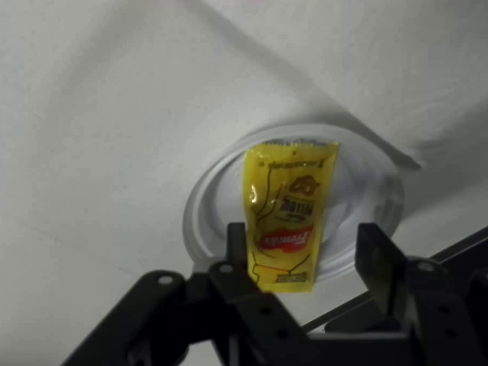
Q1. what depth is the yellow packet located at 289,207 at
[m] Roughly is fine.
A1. Looks like 0.17 m.

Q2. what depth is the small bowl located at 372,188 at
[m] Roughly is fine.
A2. Looks like 0.18 m.

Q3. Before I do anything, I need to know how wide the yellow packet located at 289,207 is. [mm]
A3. About 35 mm.

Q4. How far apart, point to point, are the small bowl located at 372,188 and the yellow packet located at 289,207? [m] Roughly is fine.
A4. Just about 0.04 m.

